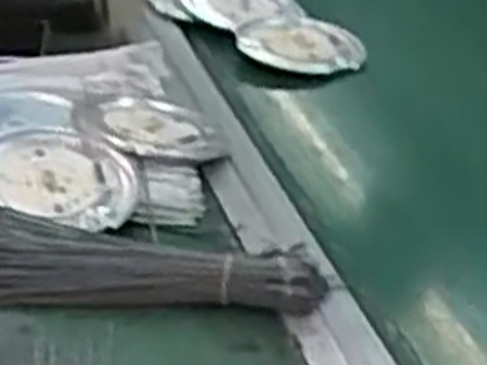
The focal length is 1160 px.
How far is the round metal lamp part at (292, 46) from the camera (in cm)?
94.6
